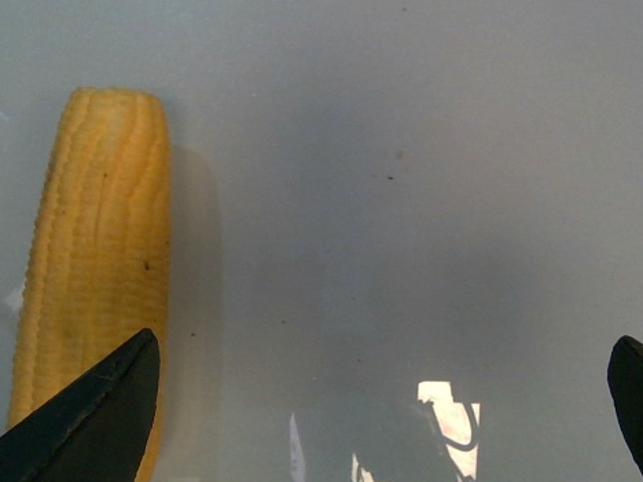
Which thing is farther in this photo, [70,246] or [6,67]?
[6,67]

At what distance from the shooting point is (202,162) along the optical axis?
244 millimetres

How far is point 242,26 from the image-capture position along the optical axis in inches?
9.89

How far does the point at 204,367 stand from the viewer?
23.5 centimetres

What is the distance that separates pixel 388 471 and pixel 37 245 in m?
0.162

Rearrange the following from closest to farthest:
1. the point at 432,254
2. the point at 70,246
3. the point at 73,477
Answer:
the point at 73,477 → the point at 70,246 → the point at 432,254

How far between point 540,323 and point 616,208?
0.199 ft

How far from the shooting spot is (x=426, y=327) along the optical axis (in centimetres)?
23.2

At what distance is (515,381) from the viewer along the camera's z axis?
22.7 cm

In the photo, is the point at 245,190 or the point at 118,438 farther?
the point at 245,190

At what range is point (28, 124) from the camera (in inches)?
9.87

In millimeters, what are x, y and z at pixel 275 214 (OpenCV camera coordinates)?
(-20, -11, 240)

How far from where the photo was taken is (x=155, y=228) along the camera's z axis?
20.5cm

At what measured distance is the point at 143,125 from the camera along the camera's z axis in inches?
8.09

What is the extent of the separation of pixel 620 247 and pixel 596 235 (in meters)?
0.011

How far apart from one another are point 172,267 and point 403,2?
0.159 metres

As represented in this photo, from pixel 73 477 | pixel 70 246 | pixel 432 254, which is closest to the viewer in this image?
pixel 73 477

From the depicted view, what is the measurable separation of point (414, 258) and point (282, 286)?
0.190 ft

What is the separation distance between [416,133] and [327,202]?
0.165 feet

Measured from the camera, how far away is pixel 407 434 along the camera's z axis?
22.8 cm

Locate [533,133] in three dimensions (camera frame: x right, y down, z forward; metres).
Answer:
(0.094, -0.048, 0.238)

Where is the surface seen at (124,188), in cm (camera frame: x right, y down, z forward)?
(-7.1, -1.9, 19.9)
